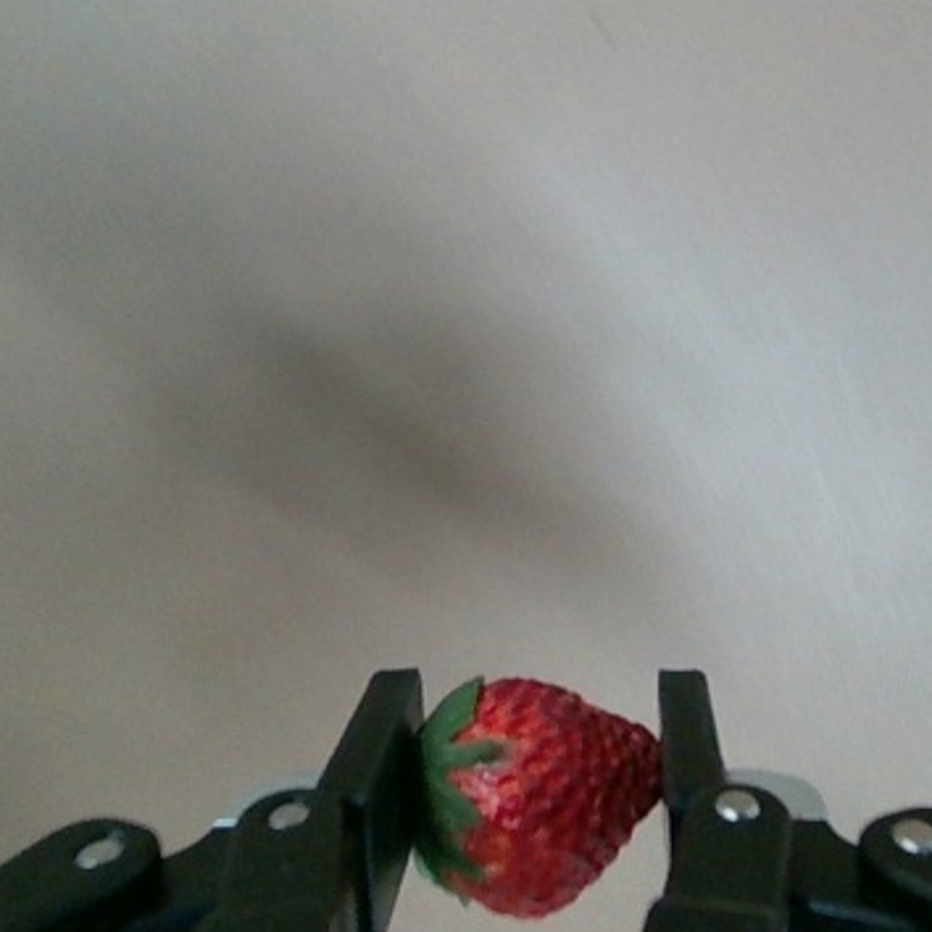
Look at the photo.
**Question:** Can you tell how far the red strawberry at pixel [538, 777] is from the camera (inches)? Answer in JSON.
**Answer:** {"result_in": 6}

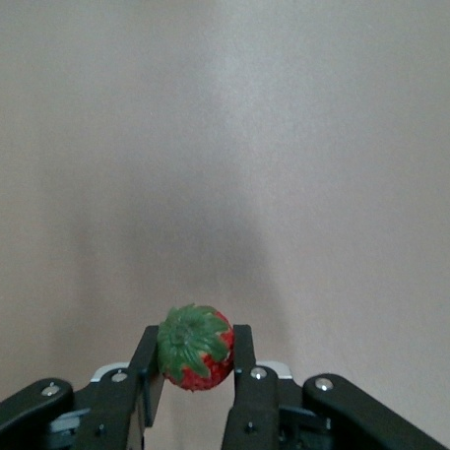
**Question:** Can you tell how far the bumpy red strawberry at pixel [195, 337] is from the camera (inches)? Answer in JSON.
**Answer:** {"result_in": 5}

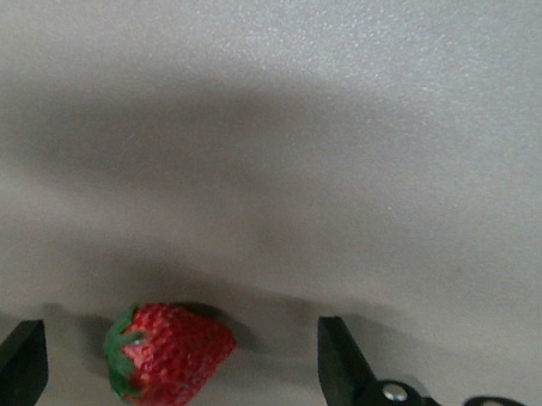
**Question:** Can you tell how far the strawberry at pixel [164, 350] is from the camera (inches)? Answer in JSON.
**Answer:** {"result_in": 5}

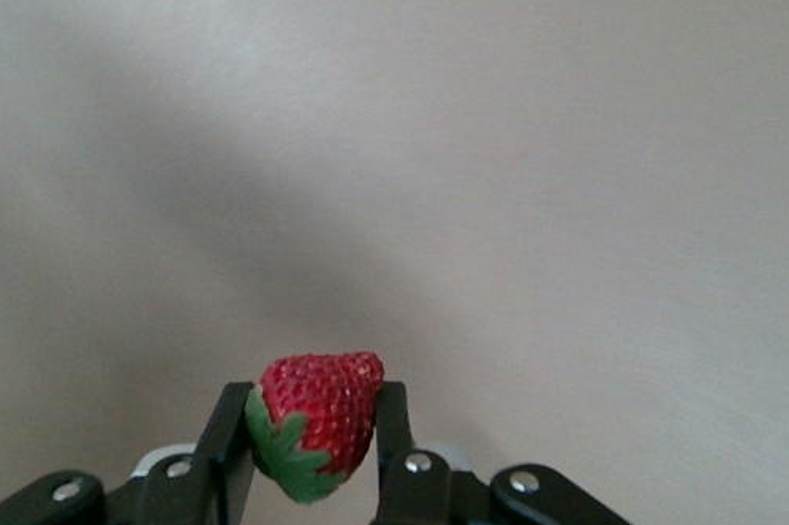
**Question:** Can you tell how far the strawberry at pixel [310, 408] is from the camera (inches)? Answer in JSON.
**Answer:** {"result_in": 5}

